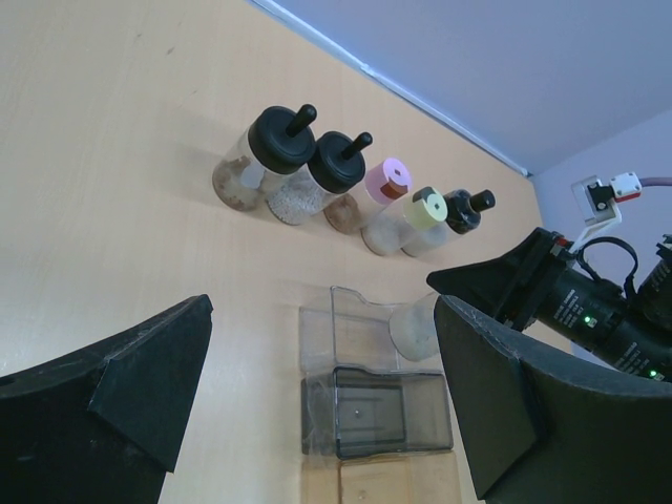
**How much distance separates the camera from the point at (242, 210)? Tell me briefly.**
Depth: 17.9 inches.

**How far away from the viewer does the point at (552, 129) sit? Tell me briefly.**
35.0 inches from the camera.

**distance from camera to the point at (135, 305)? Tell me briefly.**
14.1 inches or so.

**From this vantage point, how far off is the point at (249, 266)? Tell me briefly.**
Looks like 17.3 inches.

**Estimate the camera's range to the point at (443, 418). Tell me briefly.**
18.0 inches, roughly.

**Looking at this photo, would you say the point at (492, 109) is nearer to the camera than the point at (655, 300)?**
No

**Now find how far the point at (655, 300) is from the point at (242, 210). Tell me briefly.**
My estimate is 15.1 inches.

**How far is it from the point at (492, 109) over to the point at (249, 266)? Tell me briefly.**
Looks like 25.6 inches.

